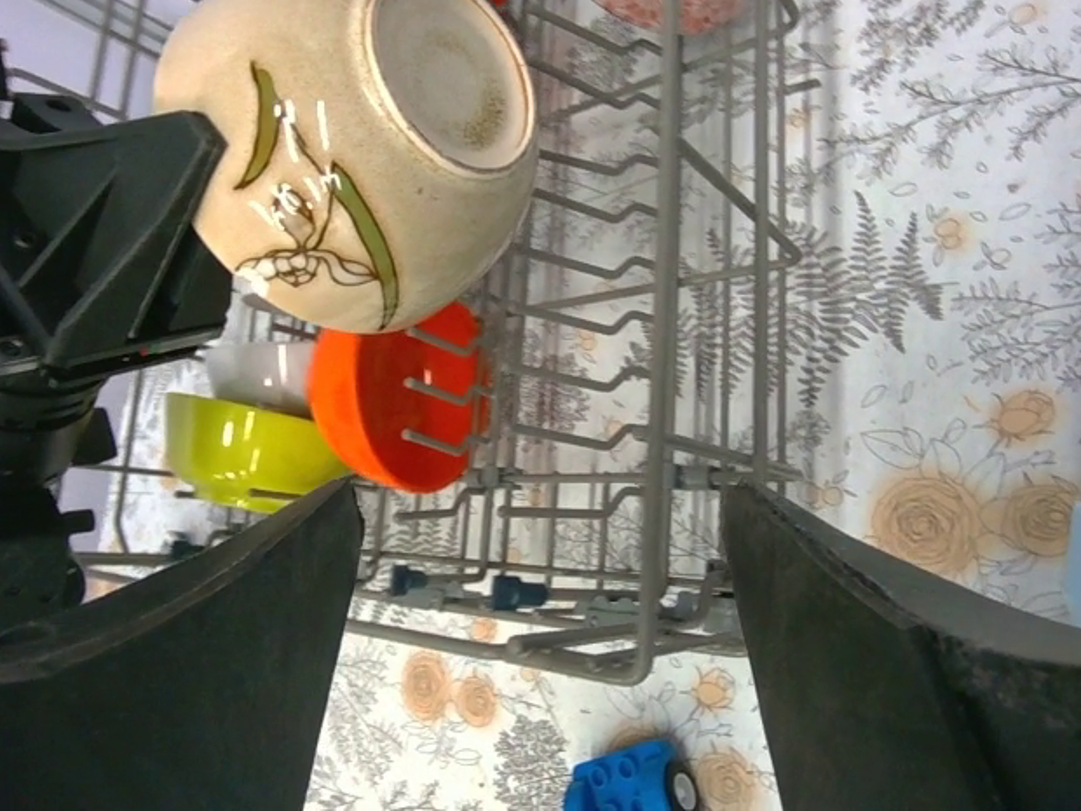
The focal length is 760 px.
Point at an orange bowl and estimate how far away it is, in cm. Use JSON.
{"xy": [370, 408], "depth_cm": 34.2}
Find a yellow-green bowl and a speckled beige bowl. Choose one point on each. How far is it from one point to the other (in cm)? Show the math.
Yellow-green bowl: pixel (251, 457), depth ≈ 39.1 cm
Speckled beige bowl: pixel (354, 79), depth ≈ 18.6 cm
Difference across the image ≈ 15.1 cm
Depth difference = 39.1 - 18.6 = 20.5 cm
Total distance = sqrt(difference across the image^2 + depth difference^2) = sqrt(15.1^2 + 20.5^2) = 25.5 cm
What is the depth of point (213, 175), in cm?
19.7
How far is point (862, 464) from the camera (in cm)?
31.9
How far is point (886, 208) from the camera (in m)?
0.332
